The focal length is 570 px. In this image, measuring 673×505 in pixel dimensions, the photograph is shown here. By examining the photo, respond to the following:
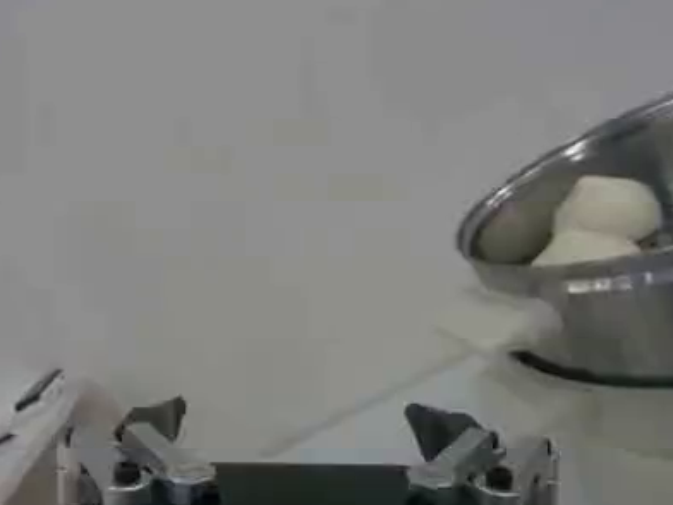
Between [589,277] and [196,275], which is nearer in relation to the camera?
[589,277]

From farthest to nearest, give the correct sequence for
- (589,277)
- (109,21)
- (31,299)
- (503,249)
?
(31,299)
(109,21)
(503,249)
(589,277)

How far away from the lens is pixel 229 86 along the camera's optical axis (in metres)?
0.64

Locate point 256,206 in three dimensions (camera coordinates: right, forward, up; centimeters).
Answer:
(-9.6, 66.8, 5.4)

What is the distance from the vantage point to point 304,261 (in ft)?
2.25

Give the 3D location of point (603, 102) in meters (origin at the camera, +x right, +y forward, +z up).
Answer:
(0.290, 0.665, 0.164)

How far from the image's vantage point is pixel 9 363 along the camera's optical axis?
0.67 metres

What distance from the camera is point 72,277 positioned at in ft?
2.16

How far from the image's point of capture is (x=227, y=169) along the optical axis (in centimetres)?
65.6

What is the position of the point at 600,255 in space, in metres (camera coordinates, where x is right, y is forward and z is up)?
(0.160, 0.368, -0.002)

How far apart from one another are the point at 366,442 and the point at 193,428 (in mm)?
229

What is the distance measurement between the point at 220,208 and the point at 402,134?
228mm

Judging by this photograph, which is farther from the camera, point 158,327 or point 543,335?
point 158,327

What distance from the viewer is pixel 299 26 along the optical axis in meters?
0.63

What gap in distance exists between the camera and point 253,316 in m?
0.69

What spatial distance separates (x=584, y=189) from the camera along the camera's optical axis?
0.47 m

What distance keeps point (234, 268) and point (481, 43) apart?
1.237ft

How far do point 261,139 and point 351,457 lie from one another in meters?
0.38

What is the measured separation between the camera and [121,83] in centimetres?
62.4

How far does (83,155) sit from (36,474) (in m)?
0.42

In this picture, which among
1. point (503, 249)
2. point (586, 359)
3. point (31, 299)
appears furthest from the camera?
point (31, 299)

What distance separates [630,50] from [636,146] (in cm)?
21.3
